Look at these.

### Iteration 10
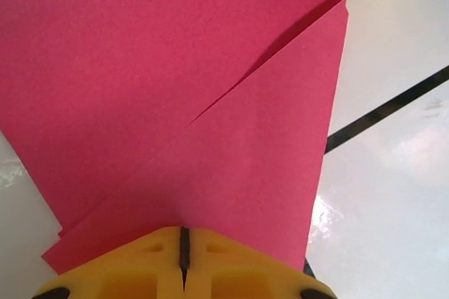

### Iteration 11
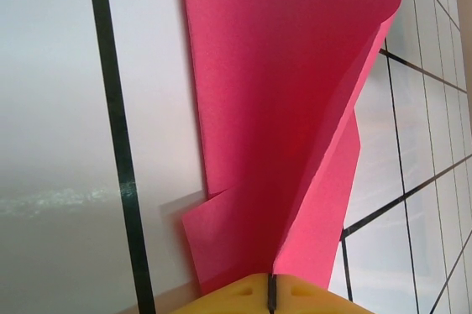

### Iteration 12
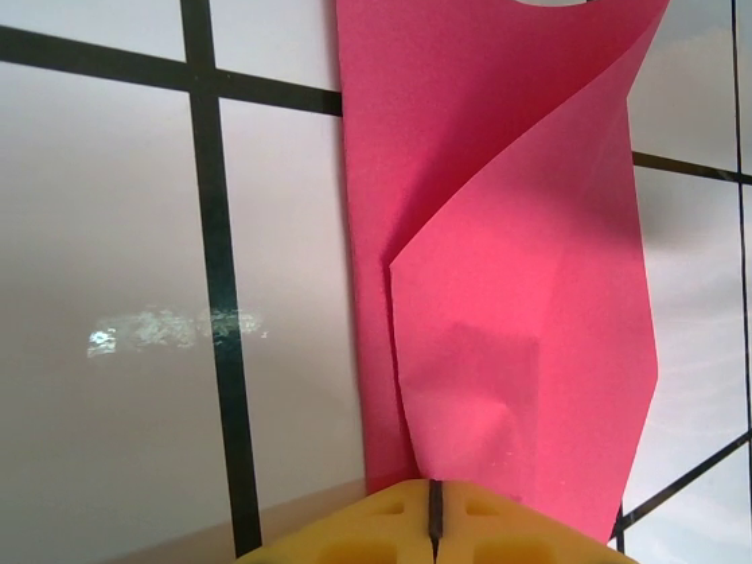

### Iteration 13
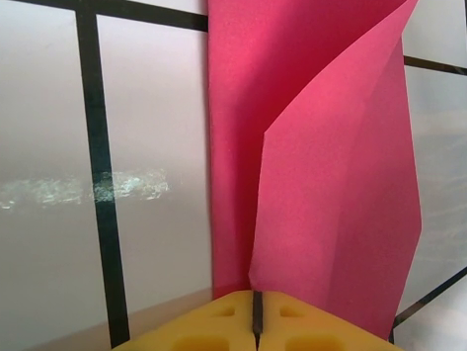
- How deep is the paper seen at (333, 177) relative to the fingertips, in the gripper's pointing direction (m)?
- roughly 0.036 m
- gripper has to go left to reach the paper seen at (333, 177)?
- nope
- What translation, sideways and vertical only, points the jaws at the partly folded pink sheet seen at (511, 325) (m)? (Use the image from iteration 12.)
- right 0.016 m; up 0.020 m
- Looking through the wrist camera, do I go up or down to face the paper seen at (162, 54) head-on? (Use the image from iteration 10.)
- up
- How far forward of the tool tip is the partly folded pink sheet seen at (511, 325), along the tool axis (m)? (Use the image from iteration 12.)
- roughly 0.031 m
